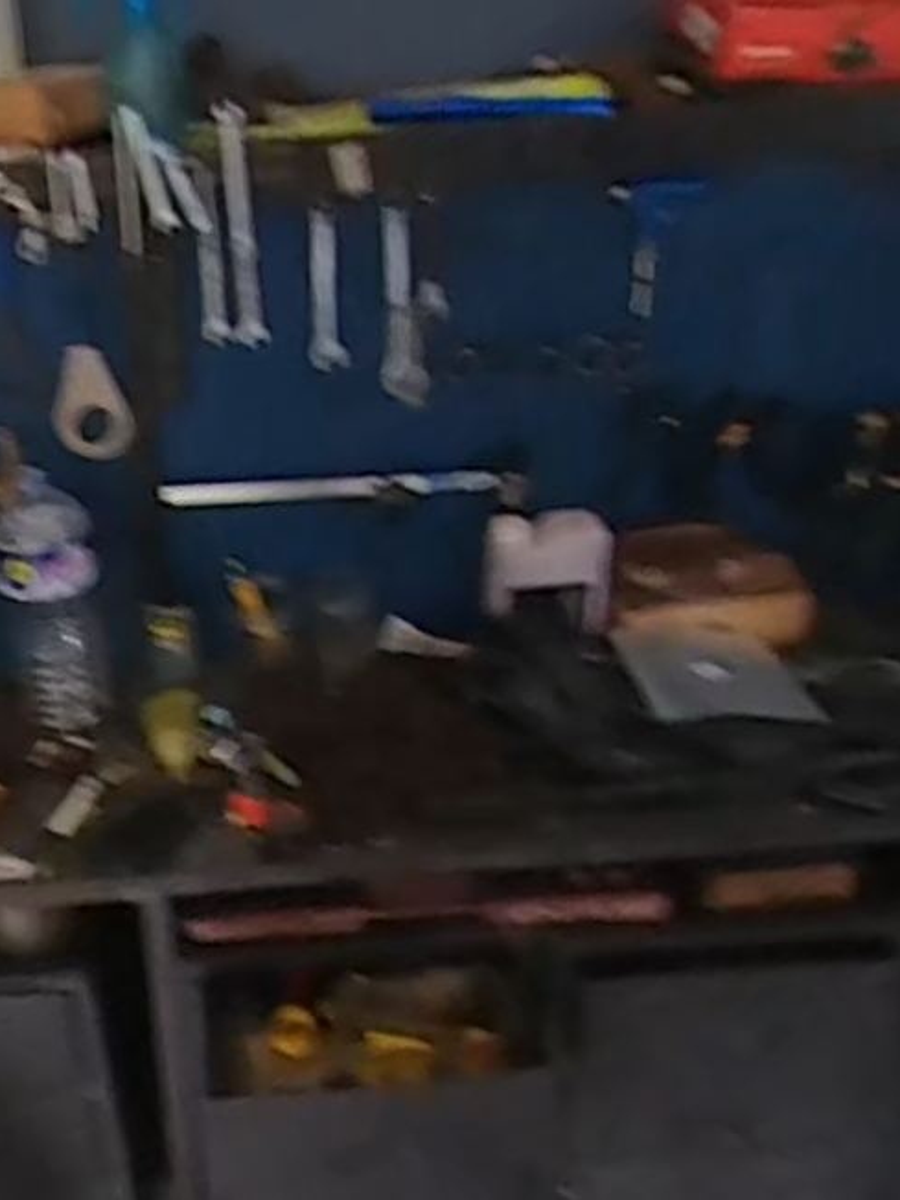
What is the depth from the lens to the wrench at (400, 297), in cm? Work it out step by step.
Edge pixels: (404, 209), (403, 404)
Real size across the view ≈ 20.7 cm
Apparent size = √((404 − 403)² + (404 − 209)²) = 195 px
Focal length ≈ 1230 px
Distance from the camera = focal length × real size / apparent size = 1230 × 20.7 / 195 = 130.6 cm
